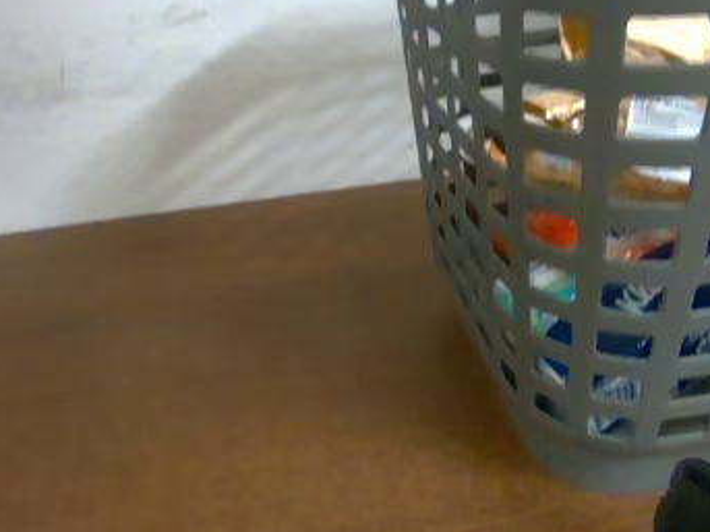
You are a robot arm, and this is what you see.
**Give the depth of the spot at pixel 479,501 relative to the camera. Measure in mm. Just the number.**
315

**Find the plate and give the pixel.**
Plate not visible.

